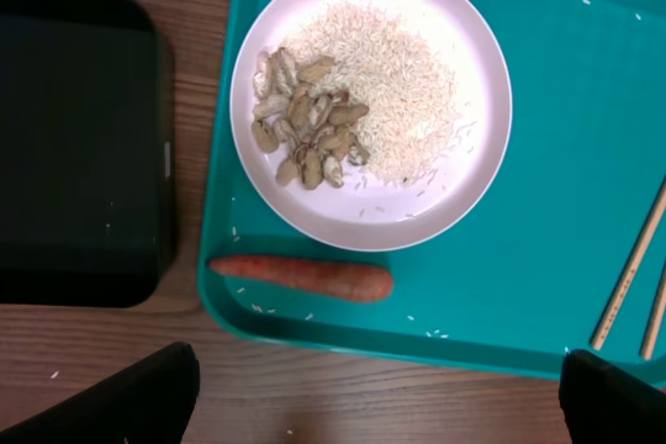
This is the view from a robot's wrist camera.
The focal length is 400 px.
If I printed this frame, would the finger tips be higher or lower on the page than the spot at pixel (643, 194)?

lower

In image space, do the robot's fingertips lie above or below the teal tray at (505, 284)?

below

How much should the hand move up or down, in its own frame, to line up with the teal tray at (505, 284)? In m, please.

0.111 down

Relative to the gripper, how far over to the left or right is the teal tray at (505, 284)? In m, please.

0.098 right

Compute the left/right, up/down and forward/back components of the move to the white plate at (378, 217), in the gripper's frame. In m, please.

0.002 left, then 0.054 down, then 0.195 forward

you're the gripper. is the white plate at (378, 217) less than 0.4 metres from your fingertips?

yes

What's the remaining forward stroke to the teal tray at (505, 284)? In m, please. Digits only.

0.194

